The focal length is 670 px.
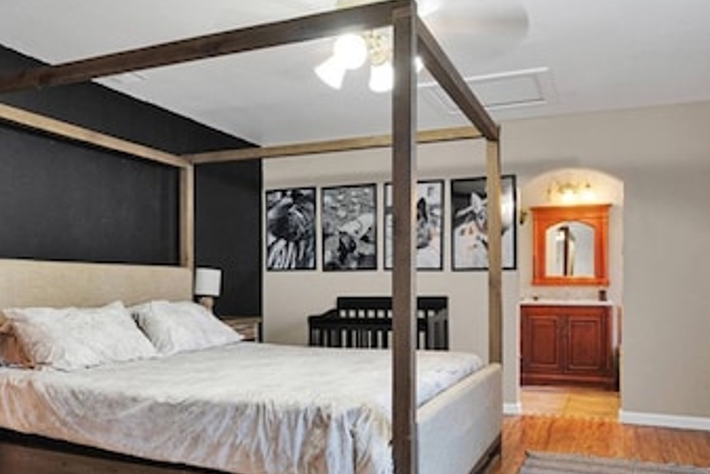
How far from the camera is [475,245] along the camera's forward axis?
5.89 metres

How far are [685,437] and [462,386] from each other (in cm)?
249

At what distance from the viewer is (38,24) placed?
3.42 metres

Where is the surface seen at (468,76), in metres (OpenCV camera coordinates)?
(0.71, -1.02, 4.44)

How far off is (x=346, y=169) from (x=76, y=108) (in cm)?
269

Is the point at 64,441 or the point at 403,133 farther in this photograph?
the point at 64,441

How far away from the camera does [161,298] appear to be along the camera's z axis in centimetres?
469

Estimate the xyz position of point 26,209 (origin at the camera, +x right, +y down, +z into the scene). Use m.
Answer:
(-1.93, -0.16, 3.82)

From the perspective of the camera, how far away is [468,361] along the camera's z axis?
3.74 meters

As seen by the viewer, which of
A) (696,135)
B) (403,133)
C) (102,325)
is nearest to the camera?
(403,133)

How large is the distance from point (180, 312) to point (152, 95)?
1605mm

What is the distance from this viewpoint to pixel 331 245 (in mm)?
6301

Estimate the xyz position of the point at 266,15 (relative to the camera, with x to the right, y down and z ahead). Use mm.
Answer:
(-447, -1089, 3355)

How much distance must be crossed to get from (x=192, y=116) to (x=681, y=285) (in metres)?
3.99

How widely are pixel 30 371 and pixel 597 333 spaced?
5.64 meters

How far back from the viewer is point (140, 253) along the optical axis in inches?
188

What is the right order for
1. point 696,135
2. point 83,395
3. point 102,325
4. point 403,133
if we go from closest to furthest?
point 403,133, point 83,395, point 102,325, point 696,135

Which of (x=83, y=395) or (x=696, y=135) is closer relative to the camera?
(x=83, y=395)

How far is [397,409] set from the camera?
7.64ft

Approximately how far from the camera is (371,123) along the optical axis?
571 cm

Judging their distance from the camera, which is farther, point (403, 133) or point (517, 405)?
point (517, 405)

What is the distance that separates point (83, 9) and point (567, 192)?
5.70 m

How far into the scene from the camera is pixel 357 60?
116 inches
